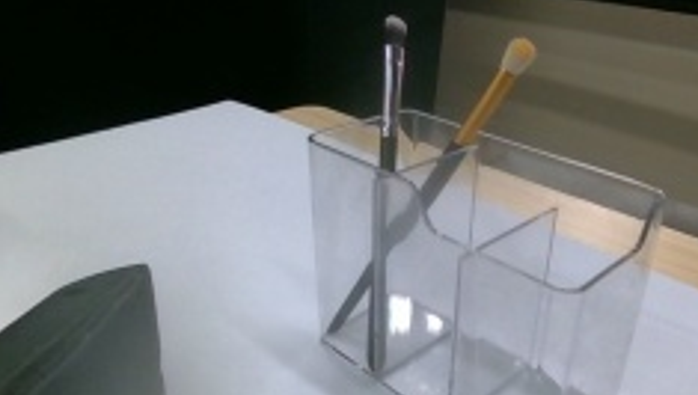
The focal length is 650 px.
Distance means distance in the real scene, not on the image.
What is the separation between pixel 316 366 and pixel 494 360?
0.326 ft

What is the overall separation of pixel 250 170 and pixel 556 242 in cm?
29.0

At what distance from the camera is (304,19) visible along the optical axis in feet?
5.410

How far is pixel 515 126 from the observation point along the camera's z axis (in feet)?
5.528

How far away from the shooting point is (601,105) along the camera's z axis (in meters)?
1.491

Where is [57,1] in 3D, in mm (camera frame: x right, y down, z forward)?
(-529, -356, 1258)

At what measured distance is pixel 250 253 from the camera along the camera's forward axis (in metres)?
0.380

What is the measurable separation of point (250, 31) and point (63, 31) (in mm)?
449

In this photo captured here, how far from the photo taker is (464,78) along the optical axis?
1755 millimetres

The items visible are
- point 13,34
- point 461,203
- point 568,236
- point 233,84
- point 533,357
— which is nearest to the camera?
point 533,357

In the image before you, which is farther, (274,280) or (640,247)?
(274,280)

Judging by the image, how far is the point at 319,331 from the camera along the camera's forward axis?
30.9 cm

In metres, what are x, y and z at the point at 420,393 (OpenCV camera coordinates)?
(0.029, 0.078, 0.251)

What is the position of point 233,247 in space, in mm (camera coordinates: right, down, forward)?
(-67, 30, 386)

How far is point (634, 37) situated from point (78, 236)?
1.314m

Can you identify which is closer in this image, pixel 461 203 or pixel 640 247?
pixel 640 247

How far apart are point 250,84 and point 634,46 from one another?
901mm

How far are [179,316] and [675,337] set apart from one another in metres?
0.243

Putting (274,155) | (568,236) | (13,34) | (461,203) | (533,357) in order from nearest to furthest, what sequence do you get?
(533,357) < (568,236) < (461,203) < (274,155) < (13,34)

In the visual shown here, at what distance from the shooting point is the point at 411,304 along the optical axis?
0.785 ft

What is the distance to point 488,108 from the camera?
26.0 cm

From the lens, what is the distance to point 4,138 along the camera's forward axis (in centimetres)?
124.2

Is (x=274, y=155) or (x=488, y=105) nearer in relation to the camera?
(x=488, y=105)
